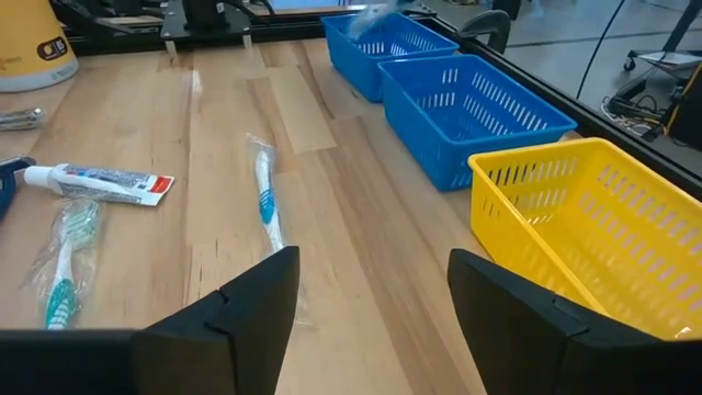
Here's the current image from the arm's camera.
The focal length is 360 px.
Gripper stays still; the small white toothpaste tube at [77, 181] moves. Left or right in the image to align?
Right
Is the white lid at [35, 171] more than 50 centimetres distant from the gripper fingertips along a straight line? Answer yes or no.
No
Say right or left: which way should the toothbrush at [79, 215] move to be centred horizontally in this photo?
Right
